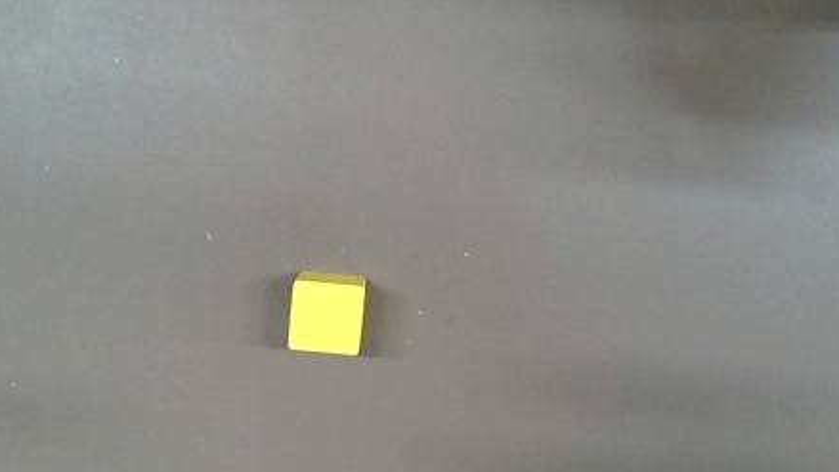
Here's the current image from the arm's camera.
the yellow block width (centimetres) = 5.4
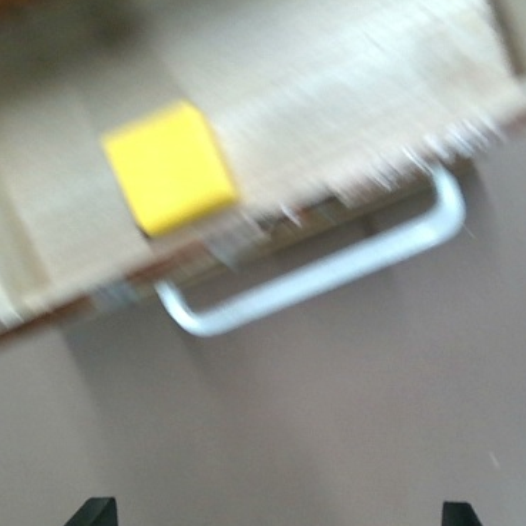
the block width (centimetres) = 5.1
